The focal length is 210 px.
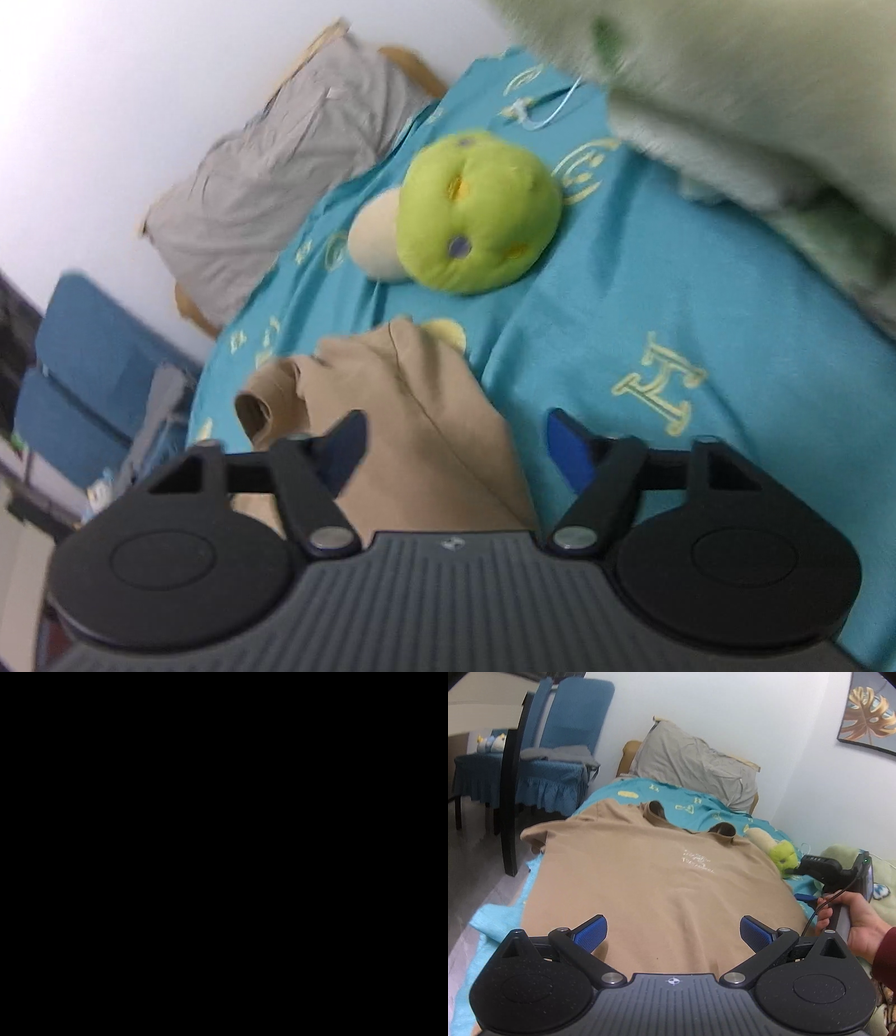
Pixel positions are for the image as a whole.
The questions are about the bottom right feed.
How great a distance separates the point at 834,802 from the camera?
884mm

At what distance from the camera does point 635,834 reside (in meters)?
0.373

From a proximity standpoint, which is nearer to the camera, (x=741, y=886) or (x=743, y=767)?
(x=741, y=886)

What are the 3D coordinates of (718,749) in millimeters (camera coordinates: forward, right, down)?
(1106, 270, -711)

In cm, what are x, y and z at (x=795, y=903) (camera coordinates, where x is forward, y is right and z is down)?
(37.7, 25.2, 7.5)

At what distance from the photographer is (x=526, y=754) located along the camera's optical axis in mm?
658

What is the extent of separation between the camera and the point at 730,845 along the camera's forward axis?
49.7cm

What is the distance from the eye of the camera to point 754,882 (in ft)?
1.292

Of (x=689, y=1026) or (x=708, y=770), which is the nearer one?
(x=689, y=1026)

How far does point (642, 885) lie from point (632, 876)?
2.0 centimetres

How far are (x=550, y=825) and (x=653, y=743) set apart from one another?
80.9 cm

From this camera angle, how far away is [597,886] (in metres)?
0.244

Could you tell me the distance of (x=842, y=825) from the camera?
0.823m

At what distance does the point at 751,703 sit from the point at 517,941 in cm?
148.8

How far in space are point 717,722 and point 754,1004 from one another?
134.8cm

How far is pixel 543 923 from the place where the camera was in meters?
0.170

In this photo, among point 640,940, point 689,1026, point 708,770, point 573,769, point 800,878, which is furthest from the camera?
point 708,770
